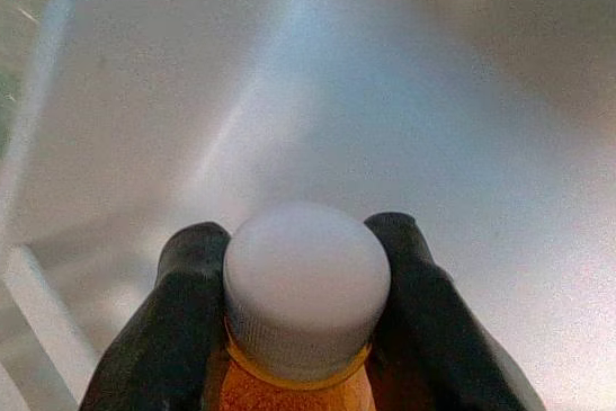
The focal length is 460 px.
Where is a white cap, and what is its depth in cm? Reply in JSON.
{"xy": [306, 274], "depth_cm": 7.1}
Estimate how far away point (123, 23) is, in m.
0.127
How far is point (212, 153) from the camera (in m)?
0.184
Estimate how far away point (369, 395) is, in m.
0.087
